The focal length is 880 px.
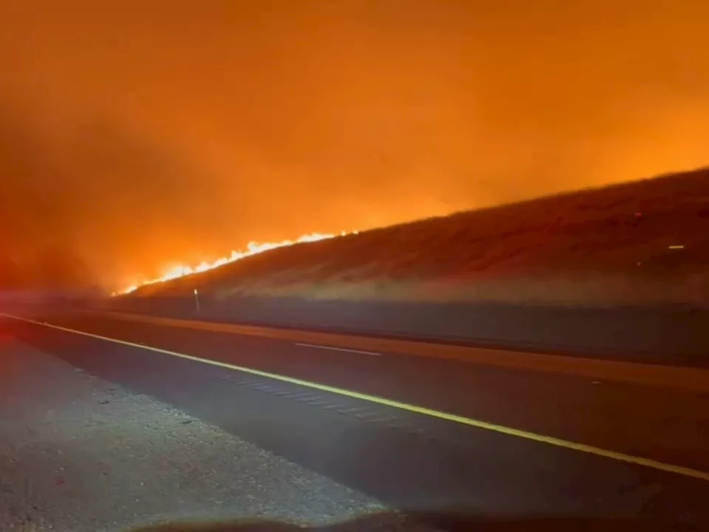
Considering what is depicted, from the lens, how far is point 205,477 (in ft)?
25.0

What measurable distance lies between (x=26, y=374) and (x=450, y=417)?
898 centimetres

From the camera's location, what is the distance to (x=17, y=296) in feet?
236

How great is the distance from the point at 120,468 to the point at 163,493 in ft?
3.78

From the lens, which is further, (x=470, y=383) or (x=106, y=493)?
(x=470, y=383)

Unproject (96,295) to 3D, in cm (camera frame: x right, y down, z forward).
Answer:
(-1986, 230, 6675)

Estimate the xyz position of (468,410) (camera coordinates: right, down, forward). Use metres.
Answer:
(1.39, 1.76, 10.77)

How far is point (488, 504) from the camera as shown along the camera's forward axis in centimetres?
662

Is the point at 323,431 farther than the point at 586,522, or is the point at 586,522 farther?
the point at 323,431

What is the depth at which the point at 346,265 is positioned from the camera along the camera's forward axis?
145 ft

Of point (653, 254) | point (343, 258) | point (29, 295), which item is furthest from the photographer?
point (29, 295)

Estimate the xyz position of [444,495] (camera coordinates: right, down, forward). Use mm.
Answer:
(701, 1796, 6905)

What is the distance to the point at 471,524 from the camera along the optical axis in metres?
6.16

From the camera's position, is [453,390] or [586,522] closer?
[586,522]

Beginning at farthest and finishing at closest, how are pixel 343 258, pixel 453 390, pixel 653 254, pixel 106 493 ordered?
1. pixel 343 258
2. pixel 653 254
3. pixel 453 390
4. pixel 106 493

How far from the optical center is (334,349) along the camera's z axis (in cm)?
1964

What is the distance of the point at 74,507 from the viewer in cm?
682

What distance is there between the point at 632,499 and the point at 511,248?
90.1 feet

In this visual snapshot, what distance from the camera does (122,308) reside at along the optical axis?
44894 mm

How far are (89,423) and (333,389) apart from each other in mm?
3799

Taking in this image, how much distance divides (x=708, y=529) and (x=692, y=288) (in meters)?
15.5

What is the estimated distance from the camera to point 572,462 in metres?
7.85

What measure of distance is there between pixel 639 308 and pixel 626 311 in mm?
396
